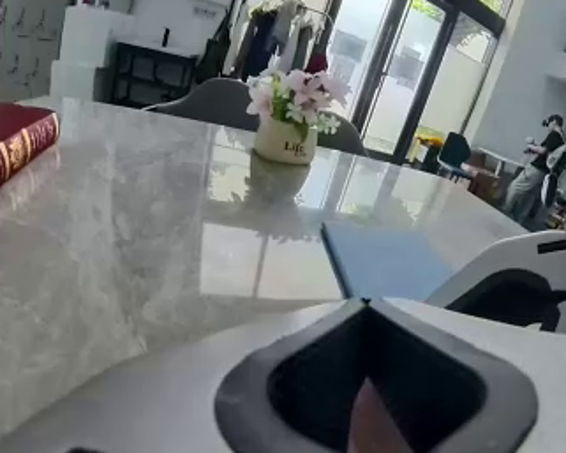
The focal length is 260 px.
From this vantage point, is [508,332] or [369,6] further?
[369,6]

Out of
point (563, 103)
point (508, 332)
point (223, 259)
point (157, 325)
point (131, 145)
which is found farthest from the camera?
point (563, 103)

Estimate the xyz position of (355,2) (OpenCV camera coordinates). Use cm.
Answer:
(71.4, -263.6, 237.2)

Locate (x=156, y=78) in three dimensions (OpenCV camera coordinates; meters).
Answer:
(-1.345, -1.389, 2.406)

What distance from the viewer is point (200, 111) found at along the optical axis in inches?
41.83

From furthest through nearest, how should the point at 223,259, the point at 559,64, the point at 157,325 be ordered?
the point at 559,64, the point at 223,259, the point at 157,325

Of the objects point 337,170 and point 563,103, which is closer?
point 337,170

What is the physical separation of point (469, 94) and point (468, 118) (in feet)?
1.256

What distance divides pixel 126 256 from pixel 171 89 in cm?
280.7

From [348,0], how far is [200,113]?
8.950 feet

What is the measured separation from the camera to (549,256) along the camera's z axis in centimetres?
9.7

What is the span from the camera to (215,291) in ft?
0.750

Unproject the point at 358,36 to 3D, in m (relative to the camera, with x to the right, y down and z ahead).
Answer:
(0.814, -2.298, 2.600)

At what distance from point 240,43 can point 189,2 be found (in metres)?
0.723

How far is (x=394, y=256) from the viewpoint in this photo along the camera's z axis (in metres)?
0.302

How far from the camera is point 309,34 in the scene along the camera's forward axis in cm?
218.4

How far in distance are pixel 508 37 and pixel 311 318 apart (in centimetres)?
449.6

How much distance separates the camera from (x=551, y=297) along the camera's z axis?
3.56 inches

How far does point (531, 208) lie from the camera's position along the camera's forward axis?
2.686m

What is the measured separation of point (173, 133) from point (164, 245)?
1.102ft

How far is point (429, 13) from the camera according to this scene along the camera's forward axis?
2386mm

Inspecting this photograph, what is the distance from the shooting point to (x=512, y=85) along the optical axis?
2.480 meters

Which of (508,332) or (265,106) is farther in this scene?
(265,106)
